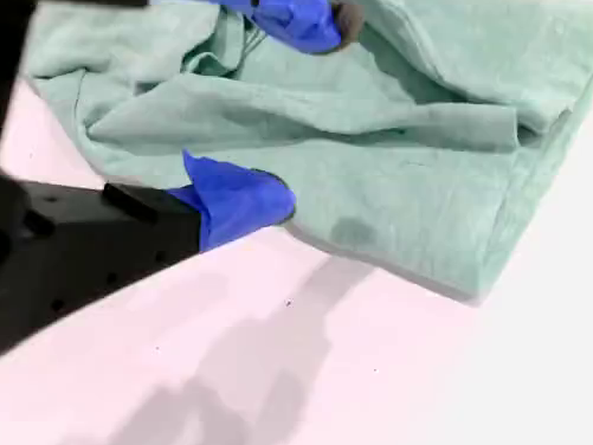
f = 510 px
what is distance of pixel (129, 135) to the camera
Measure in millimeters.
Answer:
around 209 mm
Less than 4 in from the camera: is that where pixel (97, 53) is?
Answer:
no
